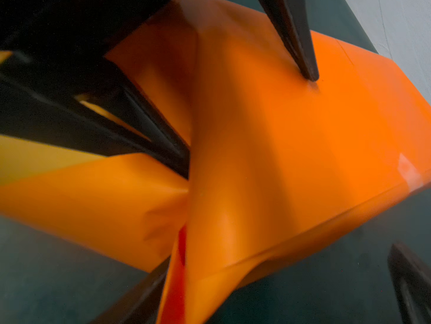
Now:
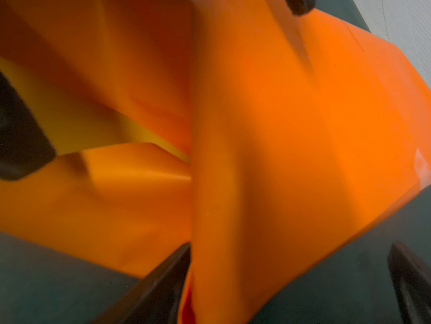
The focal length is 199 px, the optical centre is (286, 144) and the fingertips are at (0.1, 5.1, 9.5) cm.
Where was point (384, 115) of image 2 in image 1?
[377, 123]
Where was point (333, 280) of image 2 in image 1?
[334, 280]
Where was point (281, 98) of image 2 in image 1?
[279, 112]
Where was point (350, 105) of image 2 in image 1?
[343, 115]
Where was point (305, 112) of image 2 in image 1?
[301, 123]
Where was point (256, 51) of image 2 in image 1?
[257, 72]
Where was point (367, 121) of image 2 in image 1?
[360, 129]
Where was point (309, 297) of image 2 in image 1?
[310, 295]
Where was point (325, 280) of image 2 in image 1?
[326, 279]
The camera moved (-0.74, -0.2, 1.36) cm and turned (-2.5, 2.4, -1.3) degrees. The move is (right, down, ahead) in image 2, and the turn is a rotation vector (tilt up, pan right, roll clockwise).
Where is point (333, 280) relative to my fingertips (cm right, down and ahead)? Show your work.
Match in image 1: (334, 280)
Lens distortion: small
Corrected for the turn = (334, 280) rotated by (2.5, -2.4, 1.3) degrees = (321, 267)
Disparity in y = 267 - 280 = -13 px
Pixels from centre = 267 - 144 = 123 px
Depth = (focal length * move down - pixels from centre * move ahead) / disparity = (199 * (-0.2) - 123 * 1.36) / (-13) = (-39.8 - 167.28) / (-13) = -207.08 / (-13) = 15.9 cm
Right of the camera: about 3.8 cm
Down from the camera: about 10.2 cm
From the fingertips = (right, down, depth) - fingertips = (3.8, 10.2, 15.9) - (0.1, 5.1, 9.5) = (3.7, 5.1, 6.4) cm
Between the fingers? no
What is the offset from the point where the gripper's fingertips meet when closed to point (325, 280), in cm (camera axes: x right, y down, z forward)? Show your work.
Match in image 1: (326, 279)
Lens distortion: small
Corrected for the turn = (326, 279) rotated by (2.5, -2.4, 1.3) degrees = (314, 267)
Disparity in y = 267 - 280 = -13 px
Pixels from centre = 267 - 144 = 123 px
Depth = (focal length * move down - pixels from centre * move ahead) / disparity = (199 * (-0.2) - 123 * 1.36) / (-13) = (-39.8 - 167.28) / (-13) = -207.08 / (-13) = 15.9 cm
Right of the camera: about 3.1 cm
Down from the camera: about 10.2 cm
From the fingertips = (right, down, depth) - fingertips = (3.1, 10.2, 15.9) - (0.1, 5.1, 9.5) = (3.0, 5.1, 6.4) cm
Between the fingers? no
